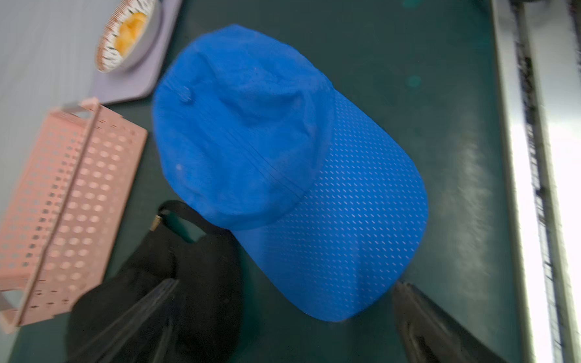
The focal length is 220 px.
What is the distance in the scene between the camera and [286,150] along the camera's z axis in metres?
0.169

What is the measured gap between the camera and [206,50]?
17.7 cm

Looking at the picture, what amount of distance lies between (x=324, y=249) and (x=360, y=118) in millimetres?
108

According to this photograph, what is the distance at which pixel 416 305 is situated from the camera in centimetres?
8.6

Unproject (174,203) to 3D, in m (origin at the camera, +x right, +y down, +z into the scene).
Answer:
(-0.153, 0.026, 0.288)

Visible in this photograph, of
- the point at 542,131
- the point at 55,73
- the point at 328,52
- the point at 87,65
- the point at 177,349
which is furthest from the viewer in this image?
the point at 87,65

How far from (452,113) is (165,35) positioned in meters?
0.479

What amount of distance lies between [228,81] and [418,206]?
0.562 feet

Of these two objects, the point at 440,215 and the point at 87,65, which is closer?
the point at 440,215

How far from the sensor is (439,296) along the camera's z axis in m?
0.157

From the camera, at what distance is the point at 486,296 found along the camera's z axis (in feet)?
0.482

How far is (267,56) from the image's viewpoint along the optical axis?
17.2 centimetres

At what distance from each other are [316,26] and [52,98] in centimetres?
58.0

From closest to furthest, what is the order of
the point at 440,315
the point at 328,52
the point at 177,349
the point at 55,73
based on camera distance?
the point at 440,315 < the point at 177,349 < the point at 328,52 < the point at 55,73

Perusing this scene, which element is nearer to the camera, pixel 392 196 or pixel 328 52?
pixel 392 196

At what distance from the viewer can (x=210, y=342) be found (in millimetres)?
194

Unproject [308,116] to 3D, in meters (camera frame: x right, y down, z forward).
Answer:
(0.013, -0.046, 0.164)

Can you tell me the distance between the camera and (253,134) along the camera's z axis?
0.585 ft

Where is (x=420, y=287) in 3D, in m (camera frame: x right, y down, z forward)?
(0.093, 0.071, 0.163)

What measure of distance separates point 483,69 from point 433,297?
0.548 feet

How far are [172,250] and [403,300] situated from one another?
0.829 feet

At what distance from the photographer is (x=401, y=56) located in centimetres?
20.1

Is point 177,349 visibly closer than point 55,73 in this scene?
Yes
